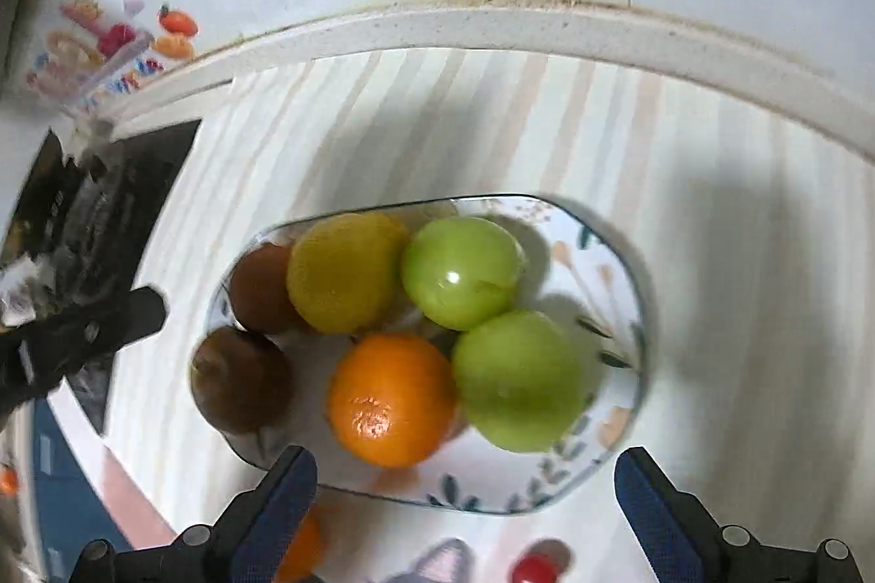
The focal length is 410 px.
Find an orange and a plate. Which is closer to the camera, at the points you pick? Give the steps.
Orange: pixel (392, 390), depth ≈ 16.8 cm
Plate: pixel (577, 281), depth ≈ 19.5 cm
Comparison: 16.8 < 19.5
Answer: orange
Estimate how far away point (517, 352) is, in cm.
15.5
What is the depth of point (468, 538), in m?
0.205
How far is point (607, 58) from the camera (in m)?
0.218
